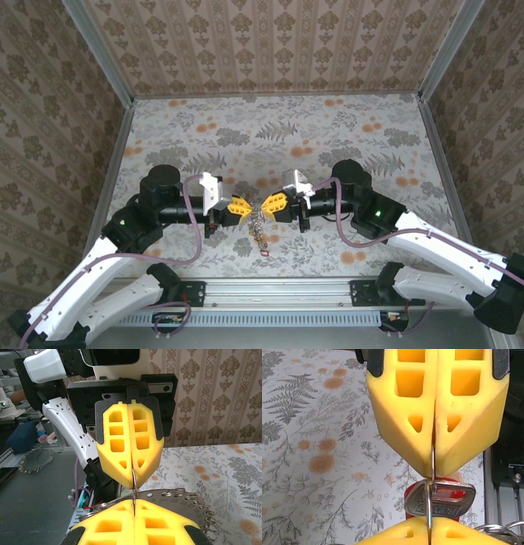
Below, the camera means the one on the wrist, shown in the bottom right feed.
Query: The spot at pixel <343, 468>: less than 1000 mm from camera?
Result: yes
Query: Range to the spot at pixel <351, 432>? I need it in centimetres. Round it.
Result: It's roughly 57 cm from the lens.
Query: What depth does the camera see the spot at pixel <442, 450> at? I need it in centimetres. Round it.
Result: 10 cm from the camera.
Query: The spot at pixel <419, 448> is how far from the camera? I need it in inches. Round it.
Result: 4 in.
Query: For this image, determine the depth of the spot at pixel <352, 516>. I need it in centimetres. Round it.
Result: 46 cm from the camera.
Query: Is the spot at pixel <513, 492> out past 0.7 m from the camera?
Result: no
